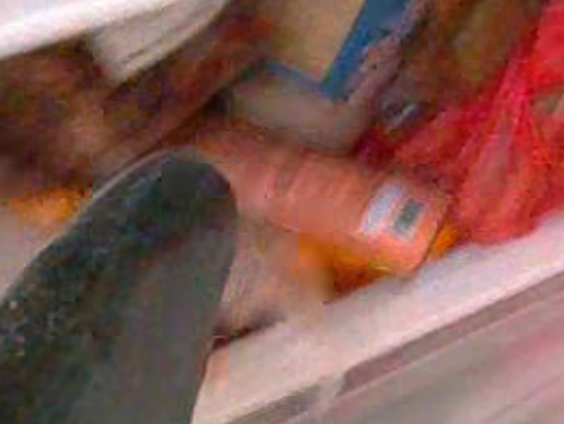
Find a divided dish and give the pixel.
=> I don't see the divided dish anywhere in the frame.
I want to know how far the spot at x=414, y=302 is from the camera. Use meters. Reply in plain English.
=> The depth is 0.428 metres.
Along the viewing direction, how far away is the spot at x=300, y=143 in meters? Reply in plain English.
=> Depth: 0.429 metres.
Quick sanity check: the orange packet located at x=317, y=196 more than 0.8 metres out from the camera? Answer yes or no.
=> no
